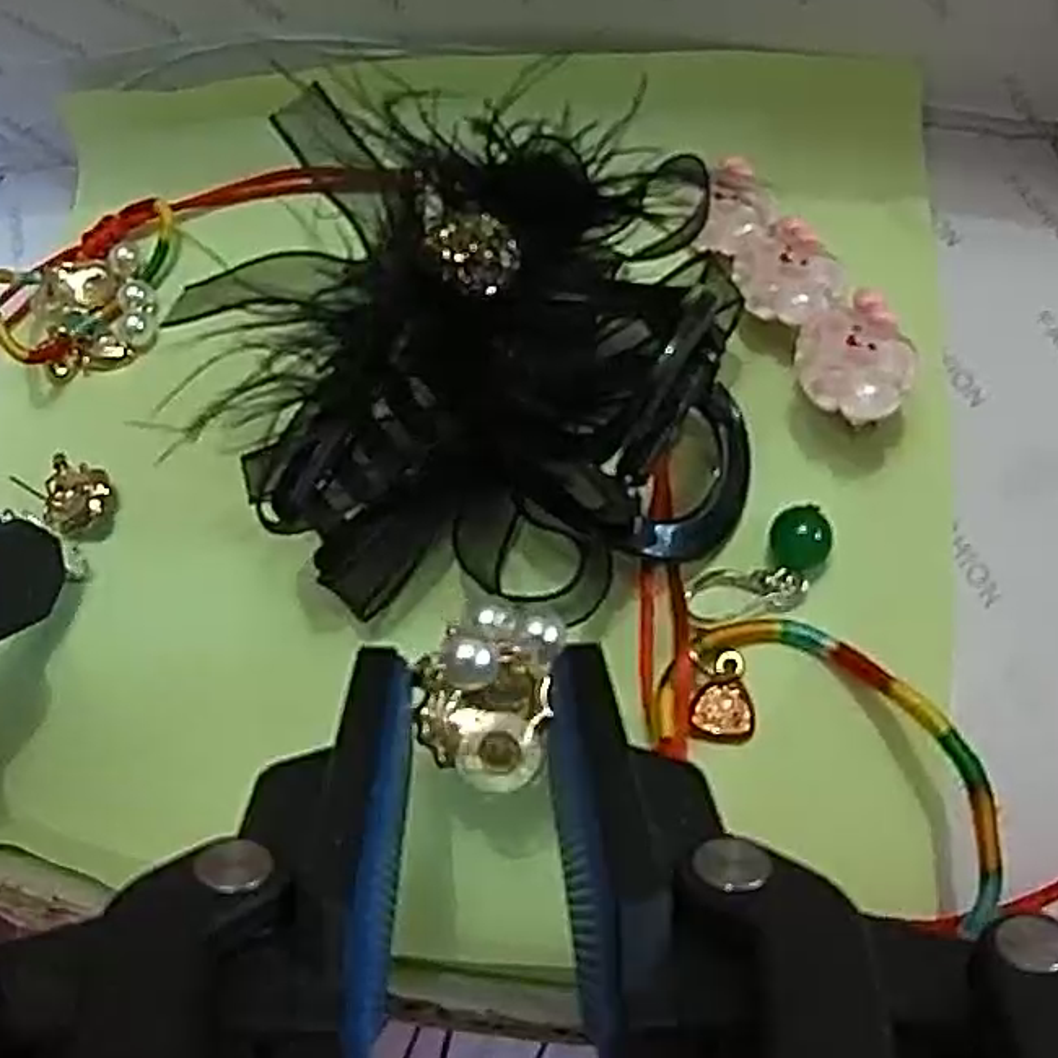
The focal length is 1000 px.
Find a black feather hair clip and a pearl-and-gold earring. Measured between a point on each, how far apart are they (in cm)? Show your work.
Black feather hair clip: at (487, 373), depth ≈ 13.4 cm
Pearl-and-gold earring: at (490, 694), depth ≈ 12.2 cm
Gap across the image ≈ 4.1 cm
Depth gap = 13.4 - 12.2 = 1.2 cm
Straight-line distance = √(gap across the image² + depth gap²) = √(4.1² + 1.2²) = 4.3 cm
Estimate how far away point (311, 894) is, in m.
0.077
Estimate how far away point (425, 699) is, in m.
0.124
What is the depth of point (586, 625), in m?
0.146
